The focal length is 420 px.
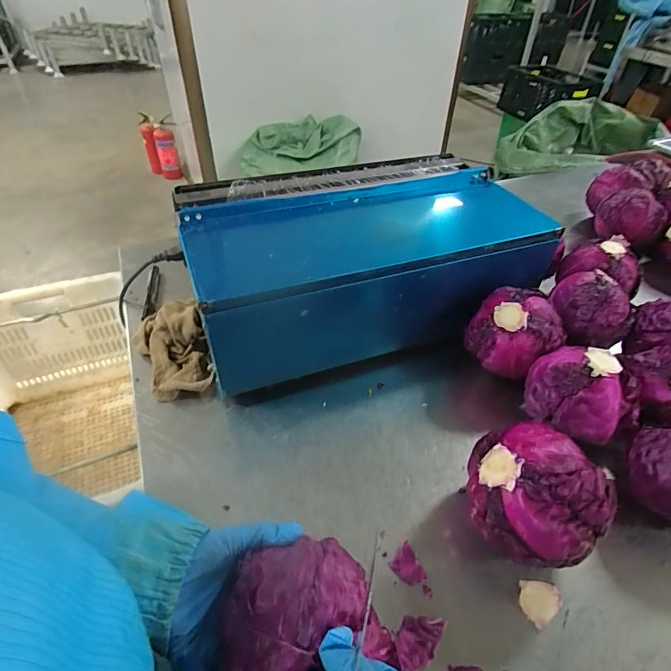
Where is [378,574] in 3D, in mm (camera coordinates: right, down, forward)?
(42, 232, 412)

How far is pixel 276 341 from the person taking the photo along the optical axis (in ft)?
1.698

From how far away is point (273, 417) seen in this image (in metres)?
0.552

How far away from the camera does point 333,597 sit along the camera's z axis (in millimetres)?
291

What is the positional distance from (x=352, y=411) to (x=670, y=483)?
344mm

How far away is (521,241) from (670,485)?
33.1cm

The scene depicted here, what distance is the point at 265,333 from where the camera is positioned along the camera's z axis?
0.503 metres

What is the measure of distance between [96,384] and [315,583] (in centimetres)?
107.4

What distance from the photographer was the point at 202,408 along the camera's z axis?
1.864 feet

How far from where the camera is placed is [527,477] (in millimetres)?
371

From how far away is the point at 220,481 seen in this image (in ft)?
1.574

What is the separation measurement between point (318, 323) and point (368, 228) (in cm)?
18.4

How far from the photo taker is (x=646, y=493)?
44.3 centimetres

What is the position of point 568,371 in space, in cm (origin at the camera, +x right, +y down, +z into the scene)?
(26.6, 4.1, 48.6)

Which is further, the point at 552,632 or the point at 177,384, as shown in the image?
the point at 177,384

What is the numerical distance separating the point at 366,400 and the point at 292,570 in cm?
28.9

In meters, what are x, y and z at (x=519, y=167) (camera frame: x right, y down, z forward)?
(0.677, -0.617, 1.559)

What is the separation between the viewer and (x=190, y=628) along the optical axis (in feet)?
1.030

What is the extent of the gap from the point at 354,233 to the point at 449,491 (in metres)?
0.362

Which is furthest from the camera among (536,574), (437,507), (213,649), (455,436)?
(455,436)

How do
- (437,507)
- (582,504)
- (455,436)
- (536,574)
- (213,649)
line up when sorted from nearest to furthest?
(213,649) → (582,504) → (536,574) → (437,507) → (455,436)

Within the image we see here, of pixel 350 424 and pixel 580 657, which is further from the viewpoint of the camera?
pixel 350 424
